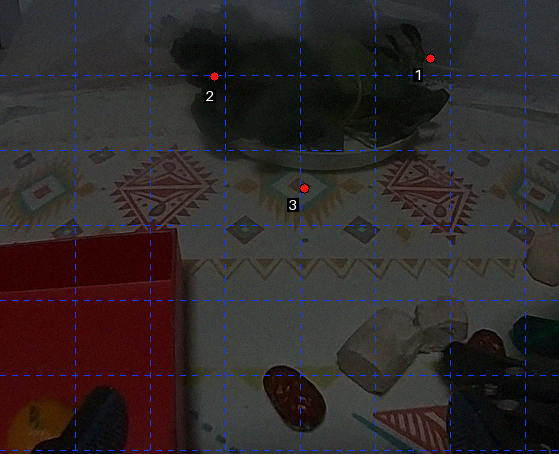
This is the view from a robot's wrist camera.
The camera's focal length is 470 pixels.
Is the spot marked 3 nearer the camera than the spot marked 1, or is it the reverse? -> The spot marked 3.
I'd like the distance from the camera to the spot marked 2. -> Approximately 13.8 inches.
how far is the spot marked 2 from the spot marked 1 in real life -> Approximately 8.0 inches.
